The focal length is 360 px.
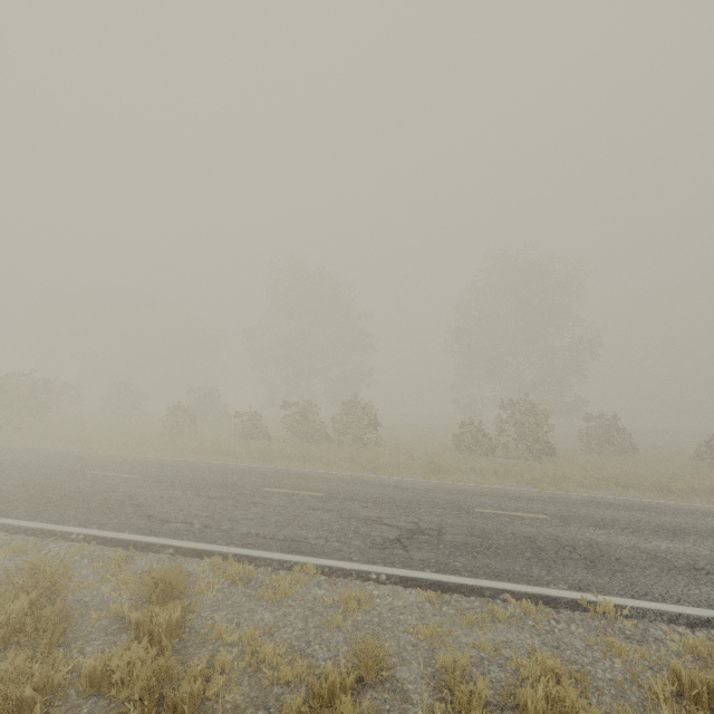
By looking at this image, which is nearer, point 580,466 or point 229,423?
point 580,466

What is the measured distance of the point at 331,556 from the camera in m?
6.46

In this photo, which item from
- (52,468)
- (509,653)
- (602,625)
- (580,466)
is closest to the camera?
(509,653)

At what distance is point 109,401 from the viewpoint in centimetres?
2931

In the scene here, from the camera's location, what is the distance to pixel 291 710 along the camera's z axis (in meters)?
3.31

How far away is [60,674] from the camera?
357 centimetres

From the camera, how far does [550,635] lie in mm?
4809

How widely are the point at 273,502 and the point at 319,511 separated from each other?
1315 millimetres

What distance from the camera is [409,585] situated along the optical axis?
5.78m

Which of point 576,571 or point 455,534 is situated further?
point 455,534

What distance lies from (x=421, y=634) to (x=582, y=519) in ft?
21.4

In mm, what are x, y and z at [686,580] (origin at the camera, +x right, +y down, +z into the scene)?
(5649, 3833, 6117)

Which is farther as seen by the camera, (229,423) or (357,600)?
(229,423)

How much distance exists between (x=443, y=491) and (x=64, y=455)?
46.5ft

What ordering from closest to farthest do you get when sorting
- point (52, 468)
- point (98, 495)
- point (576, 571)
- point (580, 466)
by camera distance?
point (576, 571), point (98, 495), point (52, 468), point (580, 466)

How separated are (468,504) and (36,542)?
9.48 meters
